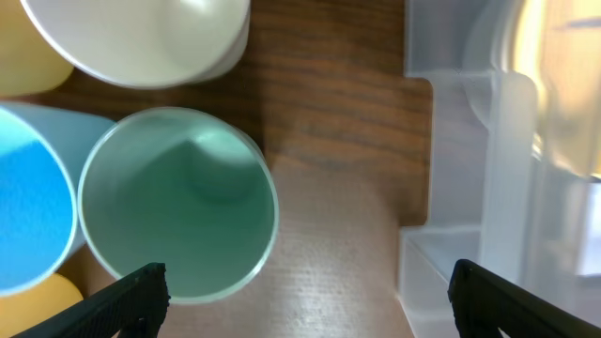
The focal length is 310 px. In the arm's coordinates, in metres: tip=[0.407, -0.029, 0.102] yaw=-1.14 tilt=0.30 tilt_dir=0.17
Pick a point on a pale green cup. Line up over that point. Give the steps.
Pale green cup: at (178, 201)
Where the gripper would land: (287, 191)
Error right in the image ≈ -0.064 m
Error up in the image ≈ 0.001 m
Image right, in the arm's axes = (cos(yaw), sin(yaw)) = (cos(-1.14), sin(-1.14)) = (0.418, -0.909)
Image up, in the arm's axes = (-sin(yaw), cos(yaw)) = (0.909, 0.418)
Move = error right × image right + error up × image up = -0.064 × (0.418, -0.909) + 0.001 × (0.909, 0.418) = (-0.026, 0.059) m
Target = tip + move = (0.407, -0.029) + (-0.026, 0.059) = (0.381, 0.030) m
Length of the move = √((-0.026)² + 0.059²) = 0.064 m
Lined up before the move (within 0.02 m)? 0.064 ≥ 0.02, so no
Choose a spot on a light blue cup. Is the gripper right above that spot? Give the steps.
Light blue cup: at (49, 136)
Where the gripper would land: (287, 191)
Error right in the image ≈ -0.089 m
Error up in the image ≈ 0.041 m
Image right, in the arm's axes = (cos(yaw), sin(yaw)) = (cos(-1.14), sin(-1.14)) = (0.418, -0.909)
Image up, in the arm's axes = (-sin(yaw), cos(yaw)) = (0.909, 0.418)
Move = error right × image right + error up × image up = -0.089 × (0.418, -0.909) + 0.041 × (0.909, 0.418) = (0.000, 0.098) m
Target = tip + move = (0.407, -0.029) + (0.000, 0.098) = (0.407, 0.069) m
Length of the move = √(0.000² + 0.098²) = 0.098 m
Lined up (within 0.02 m)? 0.098 ≥ 0.02, so no
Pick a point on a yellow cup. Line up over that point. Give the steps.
Yellow cup: at (36, 69)
Where the gripper would land: (287, 191)
Error right in the image ≈ -0.126 m
Error up in the image ≈ 0.071 m
Image right, in the arm's axes = (cos(yaw), sin(yaw)) = (cos(-1.14), sin(-1.14)) = (0.418, -0.909)
Image up, in the arm's axes = (-sin(yaw), cos(yaw)) = (0.909, 0.418)
Move = error right × image right + error up × image up = -0.126 × (0.418, -0.909) + 0.071 × (0.909, 0.418) = (0.012, 0.144) m
Target = tip + move = (0.407, -0.029) + (0.012, 0.144) = (0.419, 0.115) m
Length of the move = √(0.012² + 0.144²) = 0.144 m
Lined up before the move (within 0.02 m)? 0.144 ≥ 0.02, so no
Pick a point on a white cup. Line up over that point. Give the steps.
White cup: at (178, 41)
Where the gripper would land: (287, 191)
Error right in the image ≈ -0.064 m
Error up in the image ≈ 0.092 m
Image right, in the arm's axes = (cos(yaw), sin(yaw)) = (cos(-1.14), sin(-1.14)) = (0.418, -0.909)
Image up, in the arm's axes = (-sin(yaw), cos(yaw)) = (0.909, 0.418)
Move = error right × image right + error up × image up = -0.064 × (0.418, -0.909) + 0.092 × (0.909, 0.418) = (0.057, 0.097) m
Target = tip + move = (0.407, -0.029) + (0.057, 0.097) = (0.464, 0.068) m
Length of the move = √(0.057² + 0.097²) = 0.113 m
Lined up before the move (within 0.02 m)? 0.113 ≥ 0.02, so no
